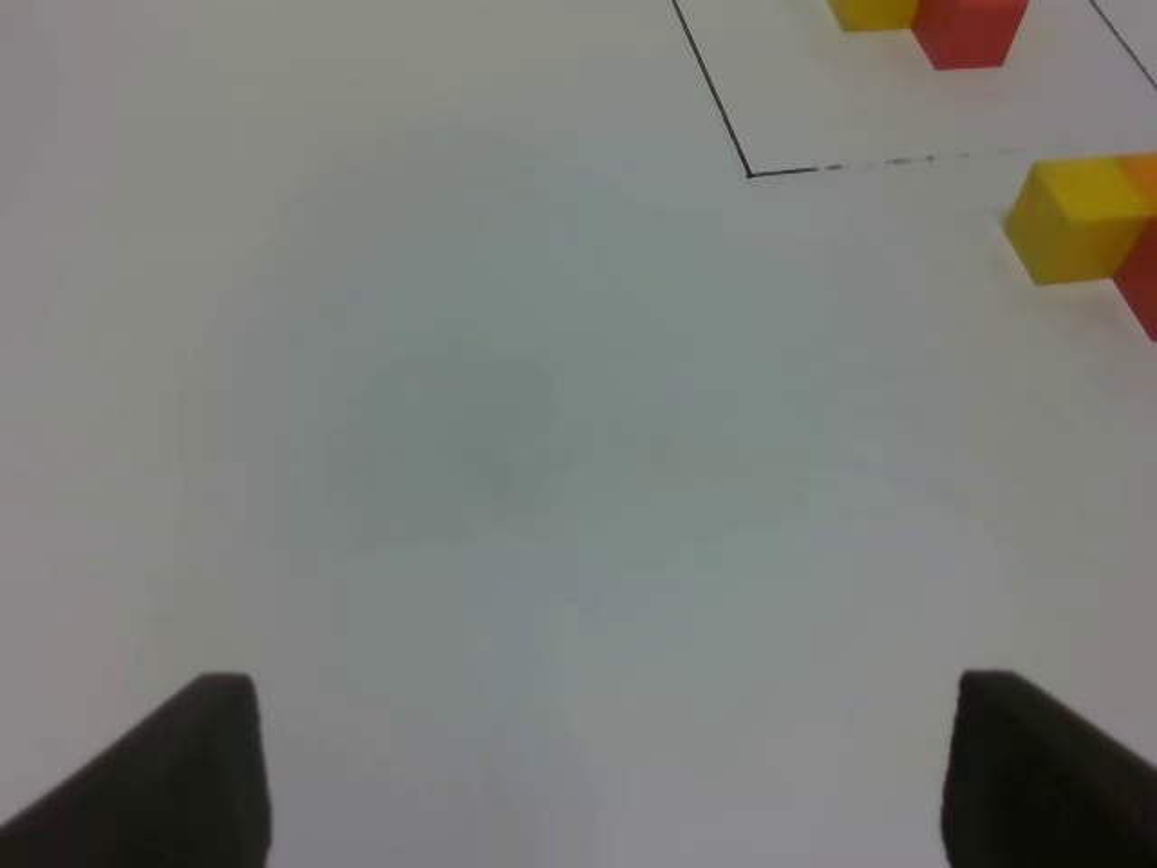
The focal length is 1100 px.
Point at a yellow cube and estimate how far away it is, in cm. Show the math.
Position in the image: (1080, 217)
Edge pixels: (1080, 158), (1080, 281)
Apparent span = 281 - 158 = 123 px
Real span ≈ 5.5 cm
Distance = focal length * real span / apparent span = 1100 * 5.5 / 123 = 49.2 cm
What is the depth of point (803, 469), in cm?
43.9
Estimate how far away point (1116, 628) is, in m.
0.400
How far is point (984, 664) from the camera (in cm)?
39.0
